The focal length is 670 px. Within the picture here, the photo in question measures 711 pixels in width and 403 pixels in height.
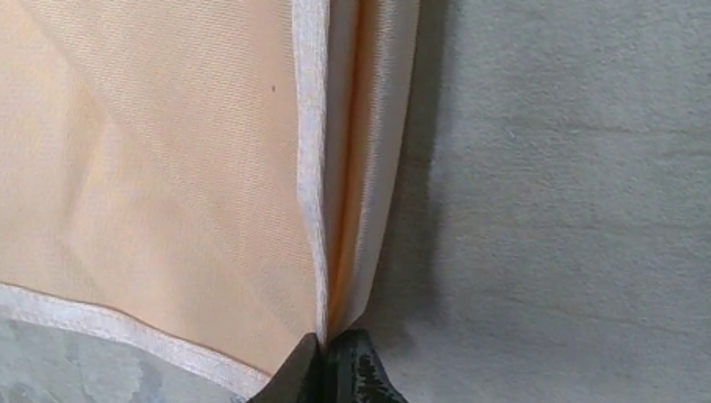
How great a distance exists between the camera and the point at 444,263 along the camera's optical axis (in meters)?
0.149

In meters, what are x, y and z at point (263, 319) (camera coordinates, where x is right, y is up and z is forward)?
(-0.024, -0.030, 0.173)

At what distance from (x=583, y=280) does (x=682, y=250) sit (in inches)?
0.79

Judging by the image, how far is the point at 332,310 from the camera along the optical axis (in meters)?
0.150

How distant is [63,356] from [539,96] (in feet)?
0.529

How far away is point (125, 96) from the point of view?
16.3 cm

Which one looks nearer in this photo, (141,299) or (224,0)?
(224,0)

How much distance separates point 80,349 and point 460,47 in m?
0.145

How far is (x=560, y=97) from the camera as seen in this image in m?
0.129

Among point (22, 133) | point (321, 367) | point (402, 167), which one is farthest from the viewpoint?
point (22, 133)

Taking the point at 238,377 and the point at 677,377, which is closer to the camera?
the point at 677,377

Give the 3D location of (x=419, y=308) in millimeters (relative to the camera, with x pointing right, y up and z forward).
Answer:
(15, -25, 156)

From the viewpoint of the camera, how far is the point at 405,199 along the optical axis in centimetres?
14.7

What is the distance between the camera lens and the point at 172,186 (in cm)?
16.8

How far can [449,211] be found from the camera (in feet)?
0.475

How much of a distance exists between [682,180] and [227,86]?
0.318 feet

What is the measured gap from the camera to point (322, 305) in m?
0.148

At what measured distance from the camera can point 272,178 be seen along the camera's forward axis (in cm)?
15.6

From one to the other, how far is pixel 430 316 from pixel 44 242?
0.112 m

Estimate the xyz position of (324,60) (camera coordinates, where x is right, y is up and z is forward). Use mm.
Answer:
(-6, 28, 135)

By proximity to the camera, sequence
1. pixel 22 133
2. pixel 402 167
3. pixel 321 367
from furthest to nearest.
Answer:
1. pixel 22 133
2. pixel 402 167
3. pixel 321 367

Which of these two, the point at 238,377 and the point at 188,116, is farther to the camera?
the point at 238,377

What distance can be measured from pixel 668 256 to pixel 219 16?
0.106 metres
